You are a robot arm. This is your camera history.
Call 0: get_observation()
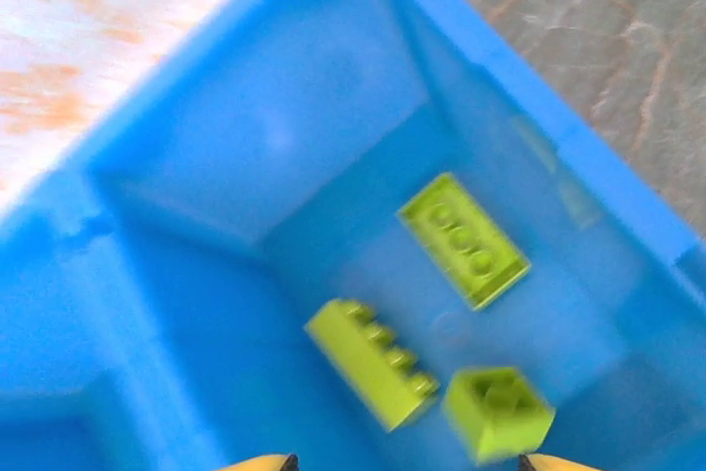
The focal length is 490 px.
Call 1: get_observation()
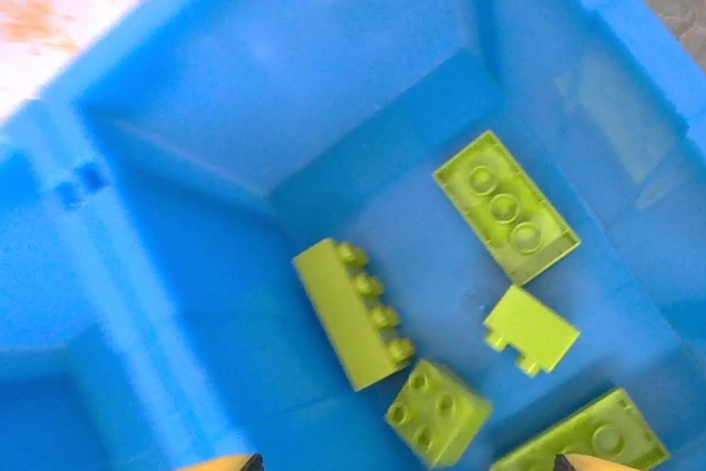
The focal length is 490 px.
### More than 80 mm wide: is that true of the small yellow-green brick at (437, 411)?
Nope.

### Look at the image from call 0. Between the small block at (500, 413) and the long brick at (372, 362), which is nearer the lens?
Closer: the small block

